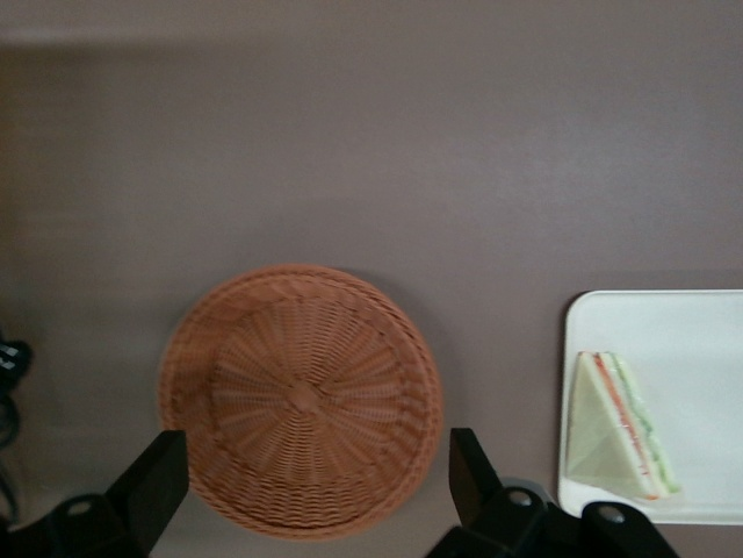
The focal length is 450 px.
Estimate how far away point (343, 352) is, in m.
0.493
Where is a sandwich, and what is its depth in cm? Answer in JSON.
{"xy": [618, 456], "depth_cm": 47.3}
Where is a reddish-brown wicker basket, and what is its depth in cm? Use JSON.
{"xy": [300, 386], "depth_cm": 50.0}
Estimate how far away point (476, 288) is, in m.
0.492
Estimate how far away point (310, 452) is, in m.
0.505
